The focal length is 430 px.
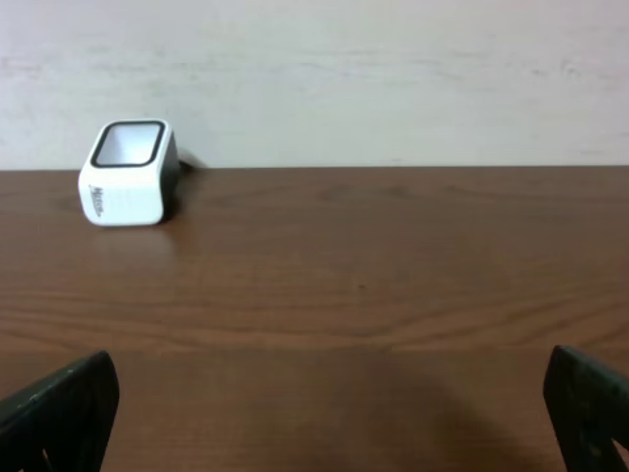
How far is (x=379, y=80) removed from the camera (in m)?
0.52

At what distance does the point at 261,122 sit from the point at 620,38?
0.44 metres

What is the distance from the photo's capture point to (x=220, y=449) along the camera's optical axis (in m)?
0.26

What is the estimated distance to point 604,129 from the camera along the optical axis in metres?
0.54

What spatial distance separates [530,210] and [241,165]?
372 millimetres

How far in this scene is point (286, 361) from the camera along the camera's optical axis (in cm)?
31.2

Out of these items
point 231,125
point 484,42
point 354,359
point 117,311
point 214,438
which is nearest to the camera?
point 214,438

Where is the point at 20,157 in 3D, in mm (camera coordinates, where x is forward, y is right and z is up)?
(601, -412, 109)

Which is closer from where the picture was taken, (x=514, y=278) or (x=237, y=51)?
(x=514, y=278)

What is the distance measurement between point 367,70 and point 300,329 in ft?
1.11

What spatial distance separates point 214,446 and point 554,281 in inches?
12.41

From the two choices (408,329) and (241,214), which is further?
(241,214)

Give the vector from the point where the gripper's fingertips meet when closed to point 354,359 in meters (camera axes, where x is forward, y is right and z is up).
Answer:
(0.215, 0.027, -0.056)

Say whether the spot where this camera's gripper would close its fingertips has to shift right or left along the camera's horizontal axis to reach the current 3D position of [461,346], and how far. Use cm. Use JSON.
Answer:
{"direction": "right", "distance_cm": 10.9}

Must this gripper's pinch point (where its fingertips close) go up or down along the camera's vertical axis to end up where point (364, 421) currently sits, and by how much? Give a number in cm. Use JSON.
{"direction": "down", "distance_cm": 8.3}

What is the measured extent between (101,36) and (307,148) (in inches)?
11.12

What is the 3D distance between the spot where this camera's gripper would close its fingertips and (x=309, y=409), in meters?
0.20

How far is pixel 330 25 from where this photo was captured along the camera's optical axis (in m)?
0.49

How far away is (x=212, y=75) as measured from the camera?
1.741 ft

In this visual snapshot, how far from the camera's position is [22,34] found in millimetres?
517

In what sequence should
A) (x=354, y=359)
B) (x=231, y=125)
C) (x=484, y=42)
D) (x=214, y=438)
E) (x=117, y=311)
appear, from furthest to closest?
(x=231, y=125) → (x=484, y=42) → (x=117, y=311) → (x=354, y=359) → (x=214, y=438)

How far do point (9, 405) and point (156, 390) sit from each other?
24.7 cm

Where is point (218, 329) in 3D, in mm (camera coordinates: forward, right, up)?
(344, -77, -75)

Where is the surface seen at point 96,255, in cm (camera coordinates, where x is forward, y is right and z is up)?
(44.4, -22.5, -2.0)

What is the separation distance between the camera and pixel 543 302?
0.35m

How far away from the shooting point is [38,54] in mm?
527

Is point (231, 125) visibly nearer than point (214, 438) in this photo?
No
